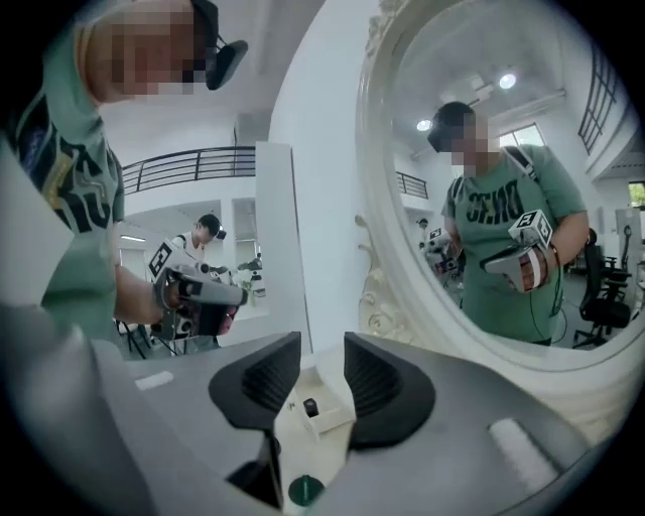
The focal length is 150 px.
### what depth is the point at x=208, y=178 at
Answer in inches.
Approximately 90.2 in.

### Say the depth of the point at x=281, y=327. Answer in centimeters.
Close to 91.7 cm.

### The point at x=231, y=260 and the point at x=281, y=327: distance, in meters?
It comes to 1.992 m.

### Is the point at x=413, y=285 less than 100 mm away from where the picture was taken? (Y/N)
N.

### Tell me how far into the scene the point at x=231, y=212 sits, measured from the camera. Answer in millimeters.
Looks like 2410 mm.

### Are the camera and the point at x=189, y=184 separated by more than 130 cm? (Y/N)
Y.

